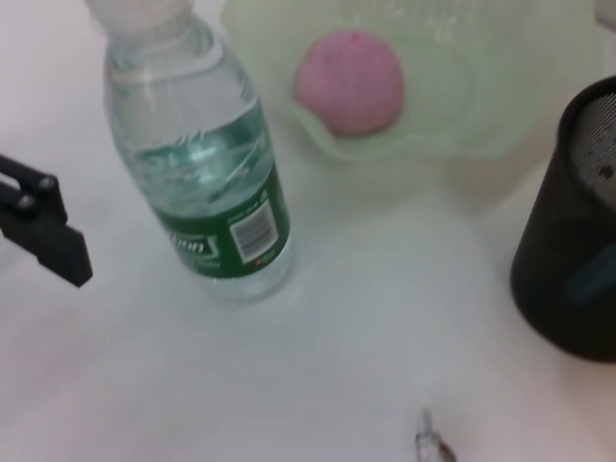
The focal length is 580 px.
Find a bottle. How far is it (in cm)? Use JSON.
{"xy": [187, 122], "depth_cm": 20.4}
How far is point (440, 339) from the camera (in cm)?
27.9
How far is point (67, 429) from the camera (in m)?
0.270
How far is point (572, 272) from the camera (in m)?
0.233
